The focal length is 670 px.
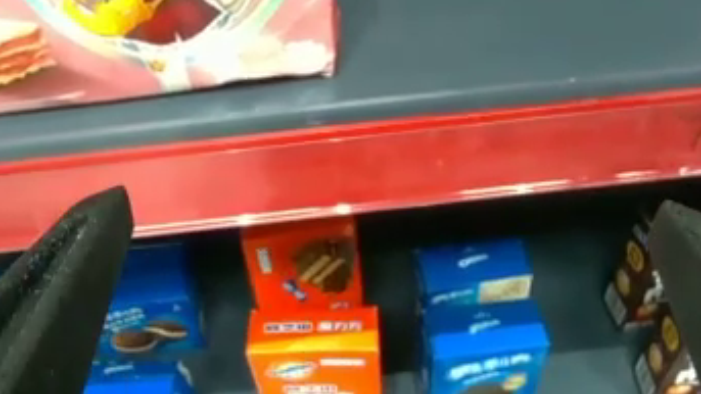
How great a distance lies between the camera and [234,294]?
0.689 meters

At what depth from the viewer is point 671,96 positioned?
0.978ft

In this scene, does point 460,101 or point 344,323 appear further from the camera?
point 344,323

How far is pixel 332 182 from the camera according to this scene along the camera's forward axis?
30.0 centimetres

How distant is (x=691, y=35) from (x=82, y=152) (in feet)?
0.927

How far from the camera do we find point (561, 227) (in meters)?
0.752

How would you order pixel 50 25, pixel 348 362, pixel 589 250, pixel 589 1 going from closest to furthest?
pixel 50 25 → pixel 589 1 → pixel 348 362 → pixel 589 250

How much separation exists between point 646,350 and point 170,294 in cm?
44.1

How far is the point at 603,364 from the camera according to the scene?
64.5 cm

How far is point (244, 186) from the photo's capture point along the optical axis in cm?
29.7

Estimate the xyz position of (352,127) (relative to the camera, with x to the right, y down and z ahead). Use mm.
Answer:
(1, -29, 289)

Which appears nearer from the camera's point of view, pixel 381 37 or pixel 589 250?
pixel 381 37

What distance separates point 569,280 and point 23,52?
0.588 m

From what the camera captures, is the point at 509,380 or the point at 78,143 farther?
the point at 509,380

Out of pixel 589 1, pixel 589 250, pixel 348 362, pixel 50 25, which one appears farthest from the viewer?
pixel 589 250

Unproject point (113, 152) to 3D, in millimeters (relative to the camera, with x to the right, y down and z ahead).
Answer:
(-101, -19, 284)

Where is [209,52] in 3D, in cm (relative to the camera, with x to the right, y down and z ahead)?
(-5.9, -6.0, 28.3)

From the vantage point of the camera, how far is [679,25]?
1.078 ft

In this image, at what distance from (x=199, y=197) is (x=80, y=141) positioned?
5.4 centimetres

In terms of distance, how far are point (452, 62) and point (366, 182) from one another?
0.067m

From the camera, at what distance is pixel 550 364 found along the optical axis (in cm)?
64.6

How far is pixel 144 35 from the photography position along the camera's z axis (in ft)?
0.896

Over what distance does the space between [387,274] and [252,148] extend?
42.9 centimetres
